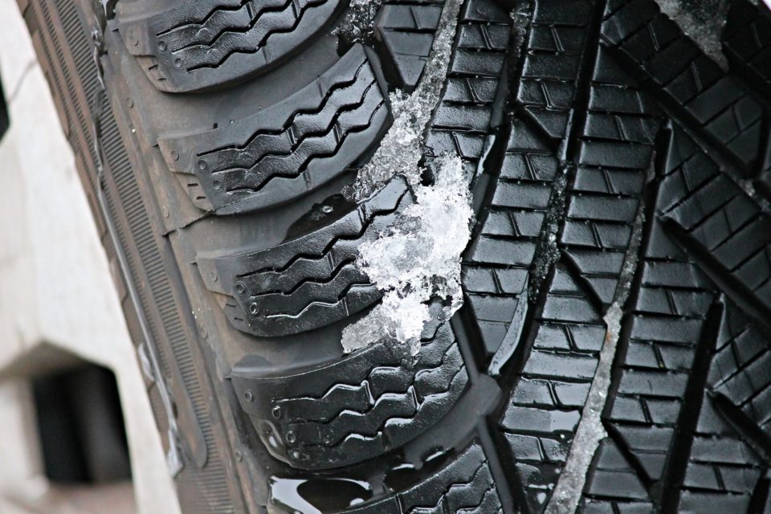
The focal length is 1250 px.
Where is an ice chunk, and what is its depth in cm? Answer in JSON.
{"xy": [416, 261], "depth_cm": 26.7}
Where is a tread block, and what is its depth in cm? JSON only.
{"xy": [354, 402], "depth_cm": 26.6}
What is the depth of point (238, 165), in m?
0.268
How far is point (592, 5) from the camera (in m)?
0.274
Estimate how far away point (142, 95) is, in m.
0.282
